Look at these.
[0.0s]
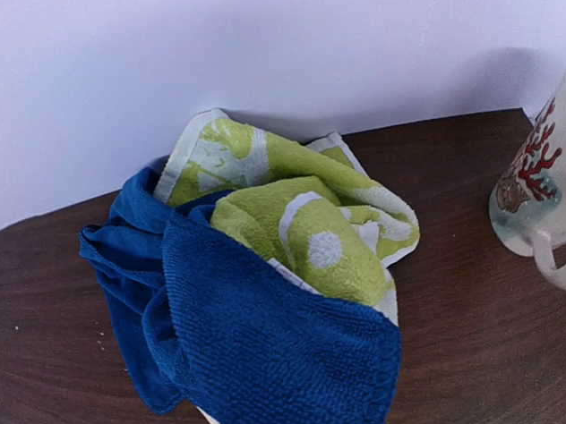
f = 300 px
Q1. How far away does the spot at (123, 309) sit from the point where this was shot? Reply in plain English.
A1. It's 218mm away.

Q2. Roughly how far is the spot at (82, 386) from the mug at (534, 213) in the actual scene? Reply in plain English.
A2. I get 385mm.

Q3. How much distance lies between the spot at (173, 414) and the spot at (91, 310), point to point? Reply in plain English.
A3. Just about 122mm.

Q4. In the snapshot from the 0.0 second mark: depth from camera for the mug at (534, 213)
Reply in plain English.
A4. Around 151mm.

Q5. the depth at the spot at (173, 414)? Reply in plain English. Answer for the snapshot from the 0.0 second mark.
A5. The depth is 189mm.

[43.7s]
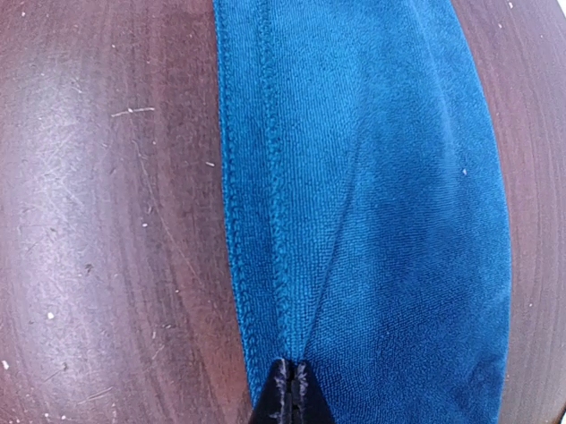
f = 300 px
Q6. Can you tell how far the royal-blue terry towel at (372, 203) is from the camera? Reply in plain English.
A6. That's 125mm.

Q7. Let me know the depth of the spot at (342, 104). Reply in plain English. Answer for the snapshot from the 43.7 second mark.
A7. Roughly 124mm from the viewpoint.

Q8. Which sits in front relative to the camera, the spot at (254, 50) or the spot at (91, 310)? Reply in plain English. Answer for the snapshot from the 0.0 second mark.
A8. The spot at (254, 50), it seems.

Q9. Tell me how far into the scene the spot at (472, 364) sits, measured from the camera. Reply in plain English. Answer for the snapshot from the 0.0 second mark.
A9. 174mm.

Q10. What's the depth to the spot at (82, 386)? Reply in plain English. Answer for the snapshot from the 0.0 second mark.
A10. It's roughly 203mm from the lens.

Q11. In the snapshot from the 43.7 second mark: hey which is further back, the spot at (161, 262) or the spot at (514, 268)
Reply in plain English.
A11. My answer is the spot at (514, 268).

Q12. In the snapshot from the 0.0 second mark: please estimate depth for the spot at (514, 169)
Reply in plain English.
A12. I'd estimate 175mm.

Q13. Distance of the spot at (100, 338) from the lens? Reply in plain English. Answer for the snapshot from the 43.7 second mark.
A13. It's 100mm away.

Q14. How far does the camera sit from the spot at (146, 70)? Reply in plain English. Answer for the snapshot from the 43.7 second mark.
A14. Depth: 111mm.

